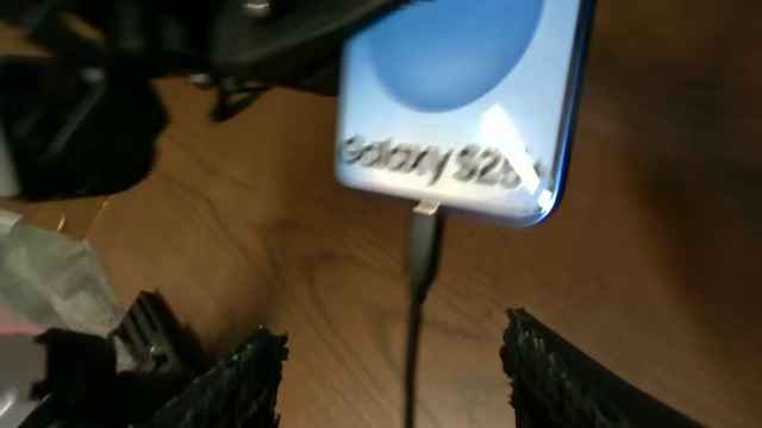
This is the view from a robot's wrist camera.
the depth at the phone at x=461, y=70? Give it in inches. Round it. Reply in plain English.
From where the picture was taken, the phone at x=461, y=70 is about 4 inches away.
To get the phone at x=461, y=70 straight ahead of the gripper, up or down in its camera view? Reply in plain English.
To aim directly at the phone at x=461, y=70, the end effector must shift, in its own camera frame, up.
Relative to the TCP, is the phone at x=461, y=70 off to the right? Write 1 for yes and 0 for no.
1
